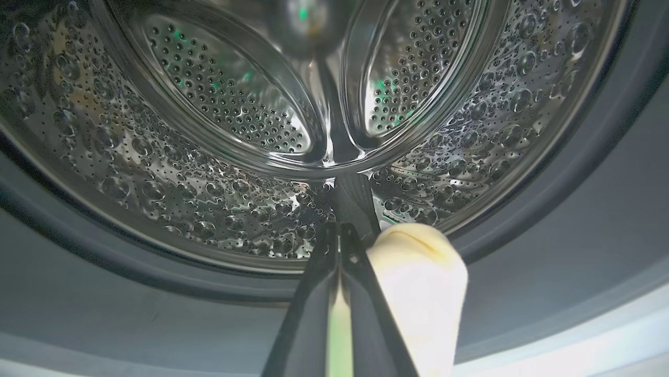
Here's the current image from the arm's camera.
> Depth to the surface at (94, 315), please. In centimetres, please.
13.4 cm
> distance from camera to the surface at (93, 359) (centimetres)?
12.8 cm
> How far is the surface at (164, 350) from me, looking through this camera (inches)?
5.8 in
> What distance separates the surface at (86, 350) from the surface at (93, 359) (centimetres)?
0.7 cm
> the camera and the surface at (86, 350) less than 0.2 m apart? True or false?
true
